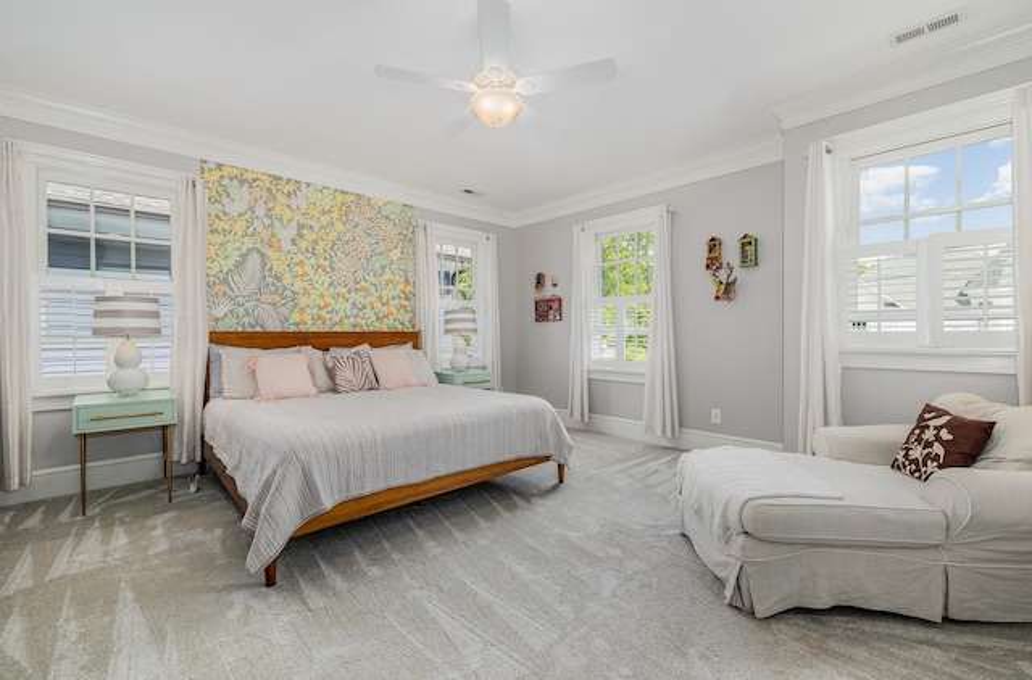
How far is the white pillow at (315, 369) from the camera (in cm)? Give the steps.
Endpoints: (309, 346), (326, 393)
True span ≈ 41.7 cm
Apparent span = √((326 - 309)² + (393 - 346)²) = 50 px
Focal length ≈ 460 px
Depth = focal length · true span / apparent span = 460 · 41.7 / 50 = 383.6 cm
